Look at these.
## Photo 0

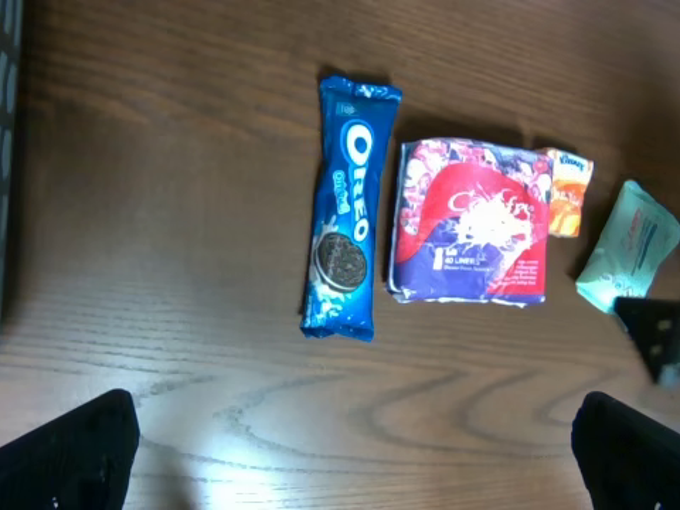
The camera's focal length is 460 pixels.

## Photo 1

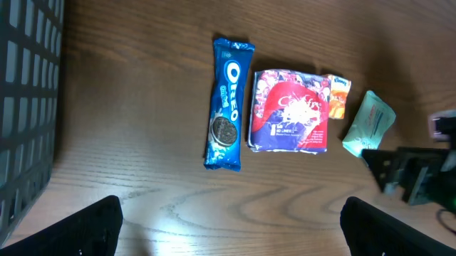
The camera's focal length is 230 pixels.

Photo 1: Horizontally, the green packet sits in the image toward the right.
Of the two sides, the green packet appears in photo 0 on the right.
